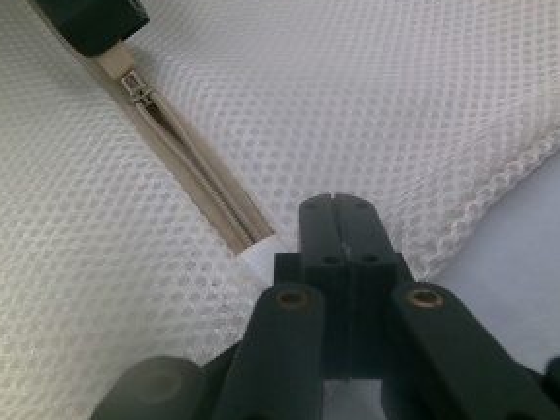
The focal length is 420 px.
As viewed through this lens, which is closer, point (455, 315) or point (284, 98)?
point (455, 315)

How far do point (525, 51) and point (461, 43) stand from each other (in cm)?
2.0

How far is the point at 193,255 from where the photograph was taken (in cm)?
9.2

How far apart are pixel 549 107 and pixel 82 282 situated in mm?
119

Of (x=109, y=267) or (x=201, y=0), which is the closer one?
(x=109, y=267)

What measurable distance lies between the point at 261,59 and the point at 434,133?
0.071m

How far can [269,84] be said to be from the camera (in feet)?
0.436

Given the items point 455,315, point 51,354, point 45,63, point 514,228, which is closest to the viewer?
point 455,315

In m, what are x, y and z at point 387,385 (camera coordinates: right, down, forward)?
(0.019, 0.030, 0.072)

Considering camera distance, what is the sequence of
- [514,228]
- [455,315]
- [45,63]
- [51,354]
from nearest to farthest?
[455,315] < [51,354] < [514,228] < [45,63]

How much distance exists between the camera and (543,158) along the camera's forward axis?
10.2 centimetres

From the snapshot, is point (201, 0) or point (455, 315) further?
point (201, 0)

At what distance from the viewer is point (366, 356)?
0.075 metres

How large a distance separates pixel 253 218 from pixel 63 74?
0.325ft

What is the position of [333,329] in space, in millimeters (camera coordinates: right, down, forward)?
(10, 21, 75)

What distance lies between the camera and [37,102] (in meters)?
0.142

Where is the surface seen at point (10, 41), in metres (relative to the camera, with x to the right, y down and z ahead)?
(-0.101, -0.063, 0.162)

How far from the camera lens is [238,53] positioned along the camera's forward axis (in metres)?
0.154

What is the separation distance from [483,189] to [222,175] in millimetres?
62

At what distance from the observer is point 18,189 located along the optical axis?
0.110 metres

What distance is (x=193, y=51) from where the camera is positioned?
0.157m

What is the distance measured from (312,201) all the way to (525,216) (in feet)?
0.202

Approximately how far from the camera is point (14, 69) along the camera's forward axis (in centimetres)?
15.4
